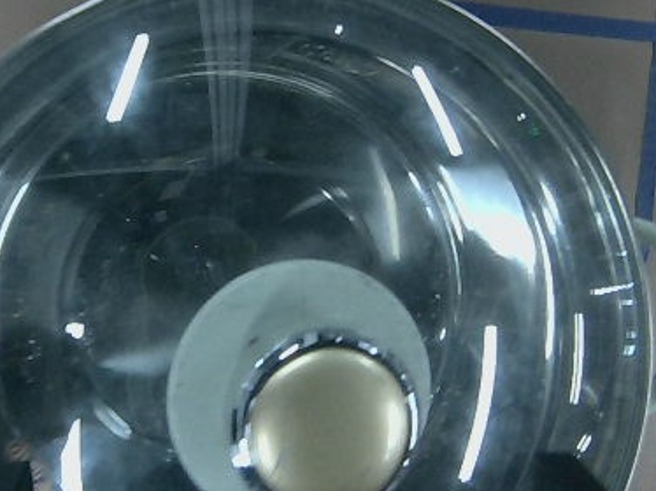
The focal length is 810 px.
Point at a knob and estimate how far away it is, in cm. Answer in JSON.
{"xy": [330, 419], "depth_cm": 18.5}
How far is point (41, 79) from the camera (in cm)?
23.9
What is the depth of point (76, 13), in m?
0.231
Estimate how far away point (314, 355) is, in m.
0.185
